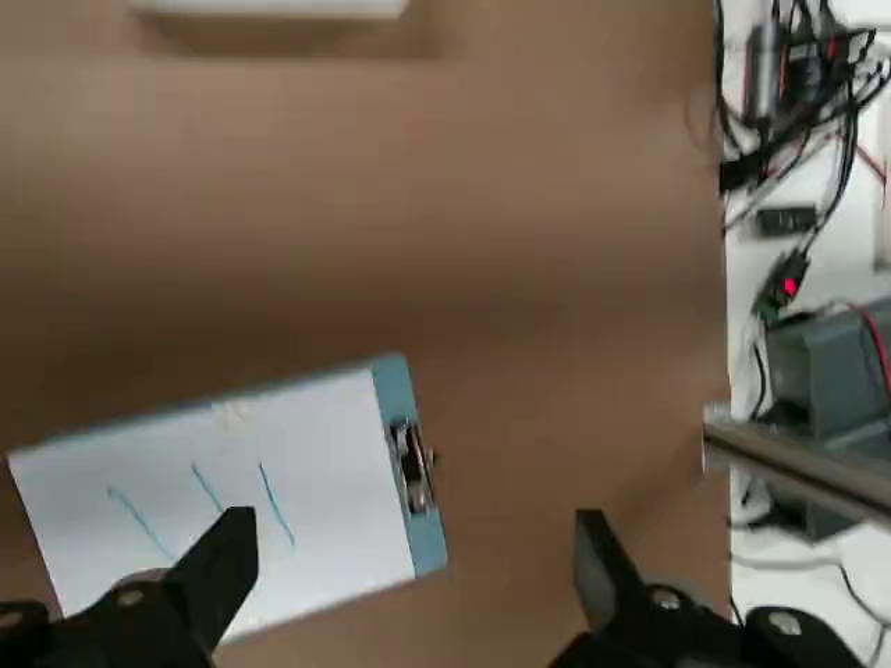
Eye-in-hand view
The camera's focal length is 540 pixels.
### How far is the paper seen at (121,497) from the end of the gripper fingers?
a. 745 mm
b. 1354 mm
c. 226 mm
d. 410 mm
d. 410 mm

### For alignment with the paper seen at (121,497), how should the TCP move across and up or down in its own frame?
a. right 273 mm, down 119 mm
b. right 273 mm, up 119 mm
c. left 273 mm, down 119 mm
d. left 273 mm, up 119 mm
c. left 273 mm, down 119 mm

